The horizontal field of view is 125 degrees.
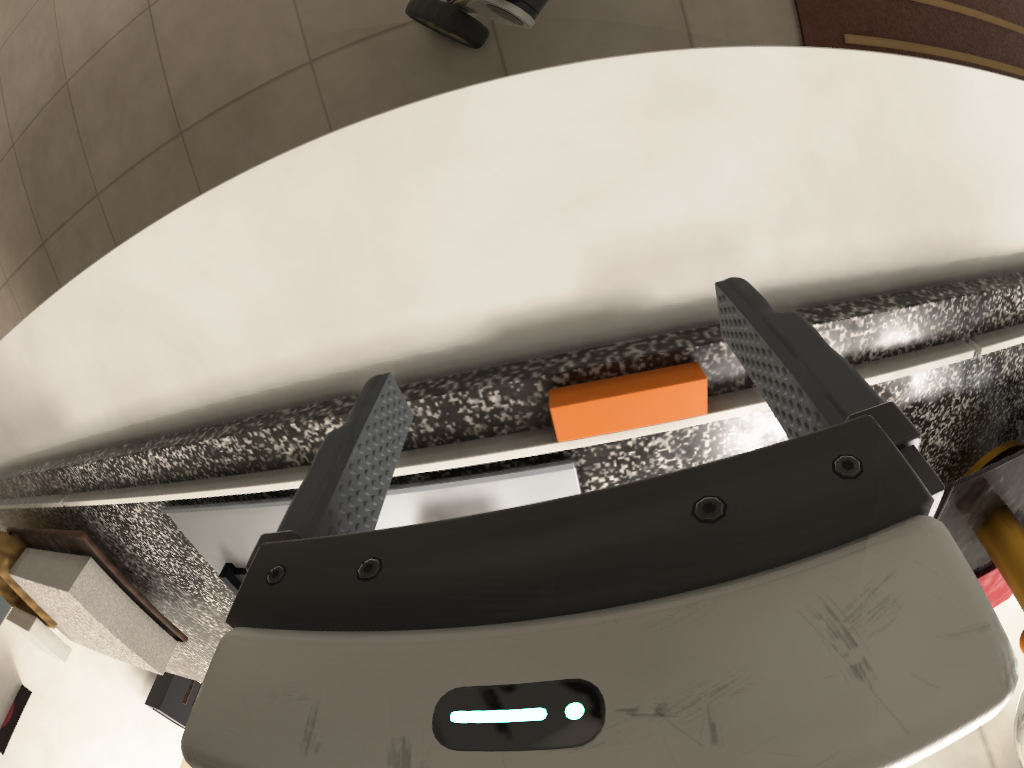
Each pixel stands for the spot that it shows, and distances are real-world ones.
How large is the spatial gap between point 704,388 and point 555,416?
0.13 metres

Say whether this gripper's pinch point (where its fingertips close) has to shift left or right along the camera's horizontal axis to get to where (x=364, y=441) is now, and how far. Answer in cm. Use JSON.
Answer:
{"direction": "left", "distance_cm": 5.7}

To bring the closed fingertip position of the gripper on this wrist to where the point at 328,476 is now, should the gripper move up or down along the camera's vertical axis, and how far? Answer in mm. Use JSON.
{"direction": "down", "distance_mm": 35}

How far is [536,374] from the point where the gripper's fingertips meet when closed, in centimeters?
26.9

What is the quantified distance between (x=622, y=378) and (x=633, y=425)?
4.3 cm

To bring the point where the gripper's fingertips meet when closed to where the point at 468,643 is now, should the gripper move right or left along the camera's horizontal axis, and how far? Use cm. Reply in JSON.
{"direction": "left", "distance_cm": 1.9}

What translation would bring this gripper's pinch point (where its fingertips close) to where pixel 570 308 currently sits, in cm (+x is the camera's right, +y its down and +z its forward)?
(4.0, -5.8, 26.8)

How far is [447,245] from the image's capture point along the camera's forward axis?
39.3 centimetres

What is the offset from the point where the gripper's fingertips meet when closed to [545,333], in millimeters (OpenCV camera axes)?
(18, -37, 282)

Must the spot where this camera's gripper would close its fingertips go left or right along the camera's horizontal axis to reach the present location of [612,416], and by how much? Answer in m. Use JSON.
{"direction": "right", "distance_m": 0.074}

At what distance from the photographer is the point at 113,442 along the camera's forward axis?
548mm

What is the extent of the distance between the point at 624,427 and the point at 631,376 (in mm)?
46

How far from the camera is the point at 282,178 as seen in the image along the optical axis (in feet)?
1.18

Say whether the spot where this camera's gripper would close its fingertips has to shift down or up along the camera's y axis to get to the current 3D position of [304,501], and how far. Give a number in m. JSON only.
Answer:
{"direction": "down", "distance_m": 0.040}

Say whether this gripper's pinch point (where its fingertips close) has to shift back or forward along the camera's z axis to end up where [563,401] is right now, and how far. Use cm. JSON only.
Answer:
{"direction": "forward", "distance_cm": 24.9}

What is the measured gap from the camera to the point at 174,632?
70.0cm

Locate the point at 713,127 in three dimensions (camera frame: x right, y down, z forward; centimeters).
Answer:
(16.9, -21.5, 32.6)

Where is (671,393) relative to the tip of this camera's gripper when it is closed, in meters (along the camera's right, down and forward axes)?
(0.123, 0.019, 0.235)

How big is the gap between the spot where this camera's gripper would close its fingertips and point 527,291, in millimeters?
271

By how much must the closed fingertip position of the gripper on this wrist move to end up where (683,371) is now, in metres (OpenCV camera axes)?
(0.137, -0.001, 0.242)
